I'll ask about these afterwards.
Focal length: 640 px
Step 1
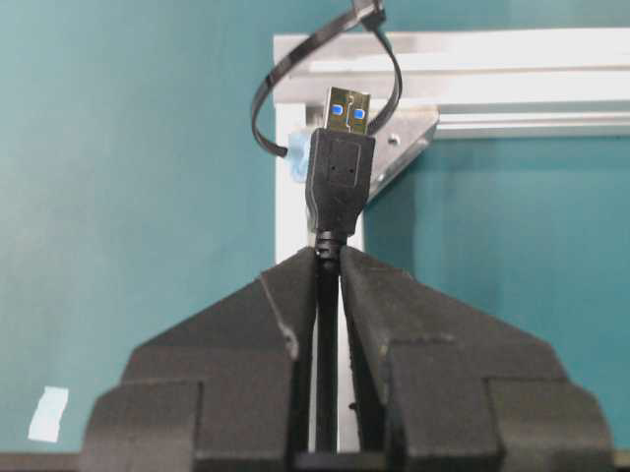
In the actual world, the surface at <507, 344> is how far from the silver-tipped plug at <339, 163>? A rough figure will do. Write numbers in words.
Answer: Three inches
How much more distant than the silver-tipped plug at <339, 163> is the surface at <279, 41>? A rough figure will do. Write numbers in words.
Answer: Three inches
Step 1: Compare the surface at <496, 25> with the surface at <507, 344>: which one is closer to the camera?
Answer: The surface at <507, 344>
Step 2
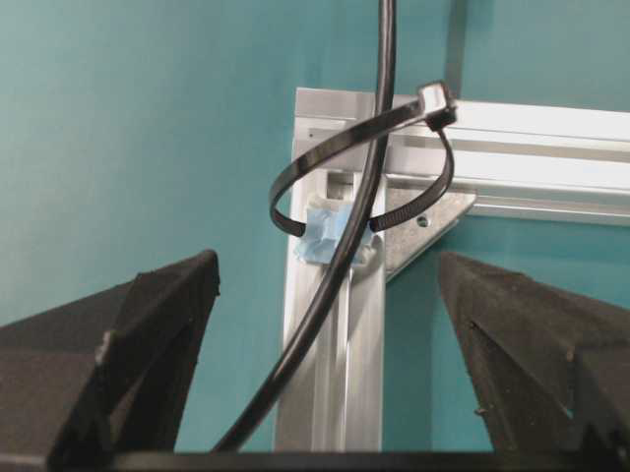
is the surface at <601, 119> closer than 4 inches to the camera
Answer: Nope
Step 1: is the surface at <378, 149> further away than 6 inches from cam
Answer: Yep
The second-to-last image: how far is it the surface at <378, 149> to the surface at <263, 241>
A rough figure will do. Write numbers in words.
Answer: Two inches
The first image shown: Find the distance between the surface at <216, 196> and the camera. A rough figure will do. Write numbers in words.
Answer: Nine inches
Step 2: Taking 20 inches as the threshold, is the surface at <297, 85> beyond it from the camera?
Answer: Nope
